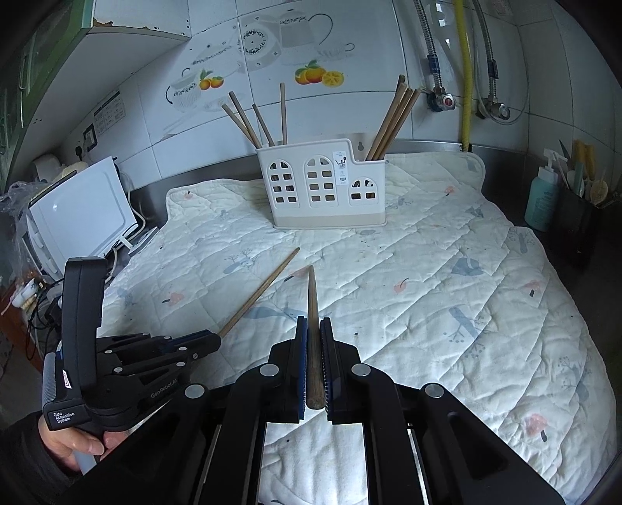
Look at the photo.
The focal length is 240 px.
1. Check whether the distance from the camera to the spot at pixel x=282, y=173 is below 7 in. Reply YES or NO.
NO
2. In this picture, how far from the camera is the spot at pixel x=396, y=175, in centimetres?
About 44.7 cm
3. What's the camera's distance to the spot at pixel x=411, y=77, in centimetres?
About 34.3 cm
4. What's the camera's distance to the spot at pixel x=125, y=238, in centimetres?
About 49.7 cm
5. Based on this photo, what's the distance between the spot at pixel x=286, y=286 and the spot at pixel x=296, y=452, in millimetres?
About 189 mm
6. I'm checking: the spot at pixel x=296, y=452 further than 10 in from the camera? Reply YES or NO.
NO
